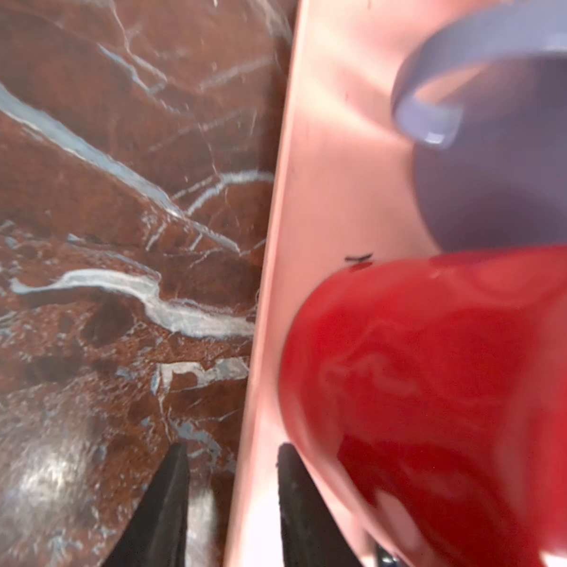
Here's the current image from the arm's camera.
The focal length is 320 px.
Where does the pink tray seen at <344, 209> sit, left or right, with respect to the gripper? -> right
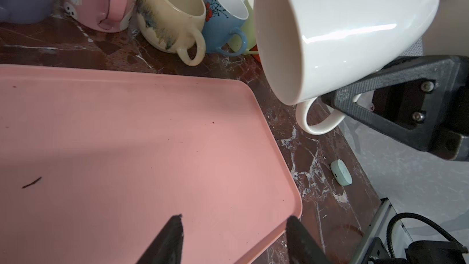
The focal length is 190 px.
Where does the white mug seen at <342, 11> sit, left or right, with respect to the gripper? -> right
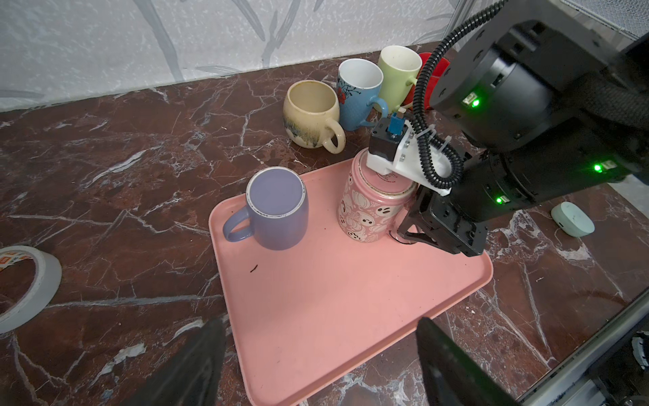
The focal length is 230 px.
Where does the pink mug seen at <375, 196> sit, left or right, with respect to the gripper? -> right
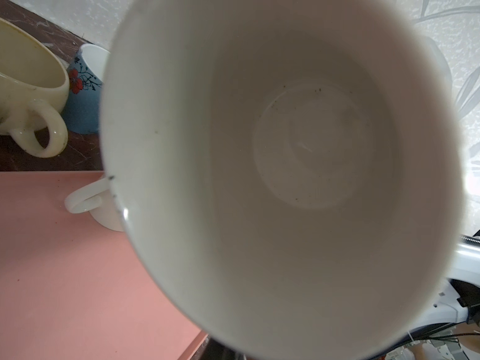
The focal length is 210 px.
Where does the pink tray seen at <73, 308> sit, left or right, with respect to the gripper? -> left
